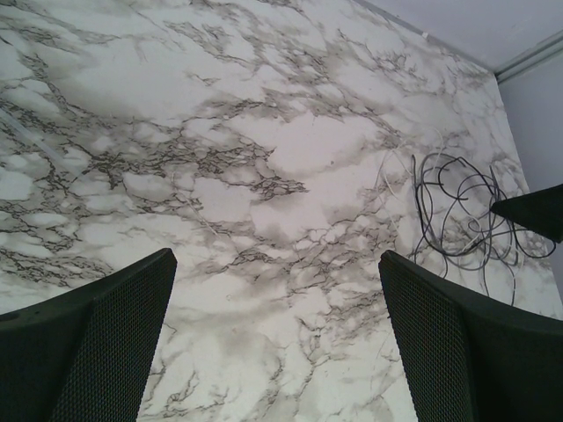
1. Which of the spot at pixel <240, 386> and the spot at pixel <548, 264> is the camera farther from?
The spot at pixel <548, 264>.
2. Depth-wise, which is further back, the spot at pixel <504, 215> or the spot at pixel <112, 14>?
The spot at pixel <504, 215>.
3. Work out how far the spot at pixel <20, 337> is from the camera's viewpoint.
0.062m.
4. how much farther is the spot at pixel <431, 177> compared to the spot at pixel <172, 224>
0.223m.
